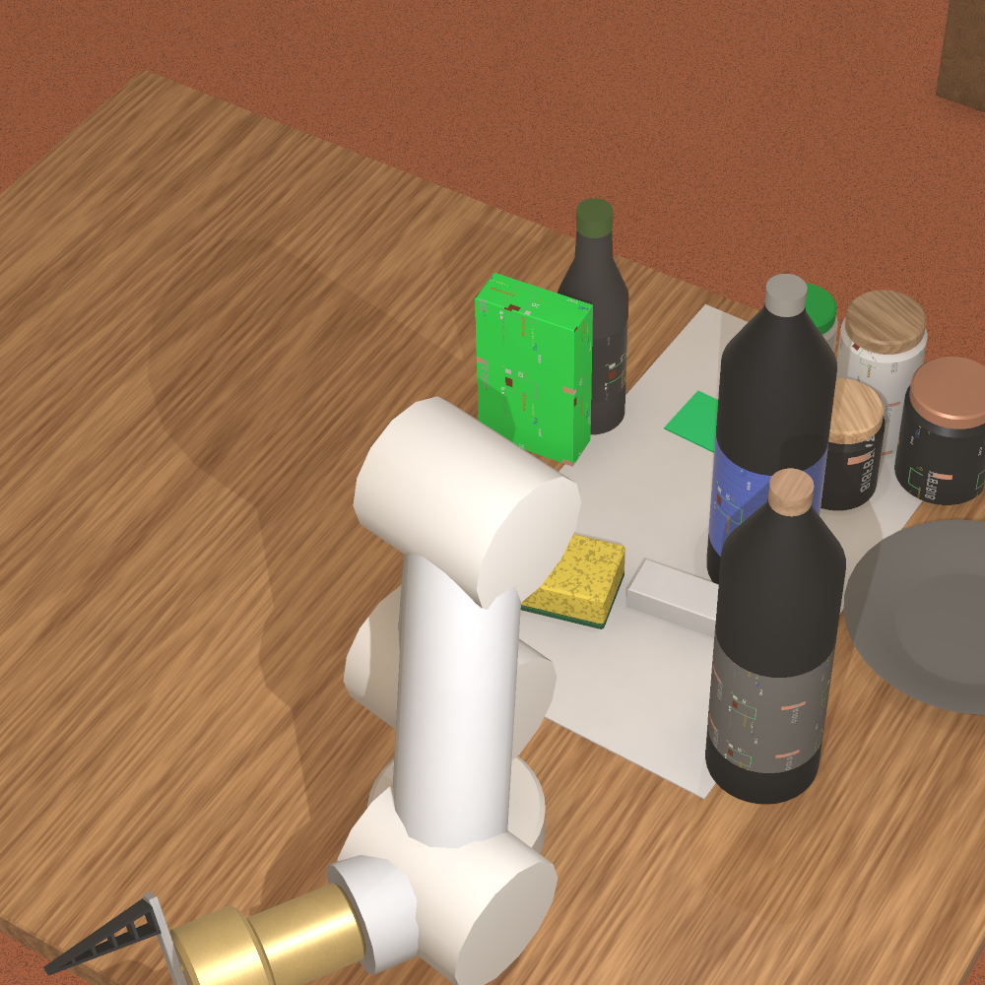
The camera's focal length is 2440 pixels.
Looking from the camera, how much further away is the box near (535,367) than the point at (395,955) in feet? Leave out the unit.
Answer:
1.4
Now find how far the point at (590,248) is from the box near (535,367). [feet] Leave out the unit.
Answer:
0.4
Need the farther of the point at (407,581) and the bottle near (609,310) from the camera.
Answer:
bottle near (609,310)
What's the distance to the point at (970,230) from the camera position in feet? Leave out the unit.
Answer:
12.0
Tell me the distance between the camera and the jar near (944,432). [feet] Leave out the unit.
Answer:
6.5
